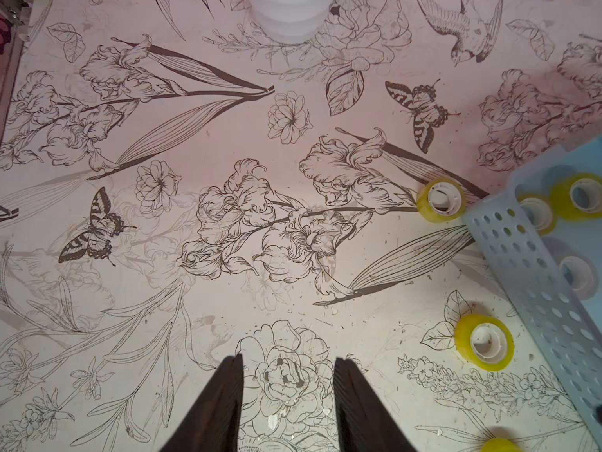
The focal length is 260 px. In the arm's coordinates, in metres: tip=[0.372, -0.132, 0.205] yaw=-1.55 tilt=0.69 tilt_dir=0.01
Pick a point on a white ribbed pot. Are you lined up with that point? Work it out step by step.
White ribbed pot: pixel (291, 14)
Going straight down, the gripper lands at: (290, 314)
Gap right in the image ≈ 0.002 m
Gap up in the image ≈ 0.301 m
Image right, in the arm's axes = (cos(yaw), sin(yaw)) = (cos(-1.55), sin(-1.55)) = (0.021, -1.000)
Image up, in the arm's axes = (-sin(yaw), cos(yaw)) = (1.000, 0.021)
Move = gap right × image right + gap up × image up = 0.002 × (0.021, -1.000) + 0.301 × (1.000, 0.021) = (0.301, 0.004) m
New position = tip + move = (0.372, -0.132) + (0.301, 0.004) = (0.673, -0.128) m
Length of the move = √(0.301² + 0.004²) = 0.301 m
Lined up (within 0.02 m)? 0.301 ≥ 0.02, so no
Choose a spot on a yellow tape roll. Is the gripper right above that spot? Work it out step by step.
Yellow tape roll: pixel (483, 339)
Going straight down, the gripper lands at: (290, 314)
Gap right in the image ≈ 0.206 m
Gap up in the image ≈ -0.024 m
Image right, in the arm's axes = (cos(yaw), sin(yaw)) = (cos(-1.55), sin(-1.55)) = (0.021, -1.000)
Image up, in the arm's axes = (-sin(yaw), cos(yaw)) = (1.000, 0.021)
Move = gap right × image right + gap up × image up = 0.206 × (0.021, -1.000) + (-0.024) × (1.000, 0.021) = (-0.020, -0.207) m
New position = tip + move = (0.372, -0.132) + (-0.020, -0.207) = (0.352, -0.339) m
Length of the move = √((-0.020)² + (-0.207)²) = 0.208 m
Lined up (within 0.02 m)? 0.208 ≥ 0.02, so no
